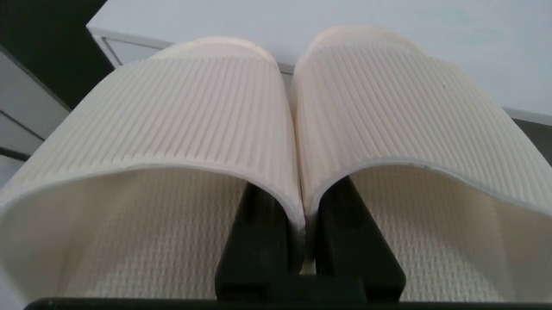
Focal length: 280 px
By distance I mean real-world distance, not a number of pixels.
How far do you reckon point (x=456, y=36) is from point (x=297, y=44)? Round it. Tell me briefly.
Answer:
About 19 cm apart.
How far do you reckon point (x=504, y=67) is from point (x=479, y=34)? Round it. Tell me briefly.
Answer:
About 6 cm apart.
How far do you reckon point (x=550, y=108) is from point (x=521, y=72)? Round it. Tell me briefly.
Answer:
About 5 cm apart.
